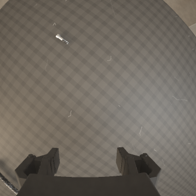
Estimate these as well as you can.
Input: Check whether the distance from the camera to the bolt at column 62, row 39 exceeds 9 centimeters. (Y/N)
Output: Y
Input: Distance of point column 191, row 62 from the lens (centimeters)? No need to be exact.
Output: approximately 18 centimeters
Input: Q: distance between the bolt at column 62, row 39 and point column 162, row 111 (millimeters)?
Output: approximately 171 millimeters
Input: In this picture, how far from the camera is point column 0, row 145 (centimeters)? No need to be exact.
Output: approximately 16 centimeters
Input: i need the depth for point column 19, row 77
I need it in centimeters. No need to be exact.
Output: approximately 15 centimeters
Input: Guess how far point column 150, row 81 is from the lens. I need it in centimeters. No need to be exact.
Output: approximately 18 centimeters
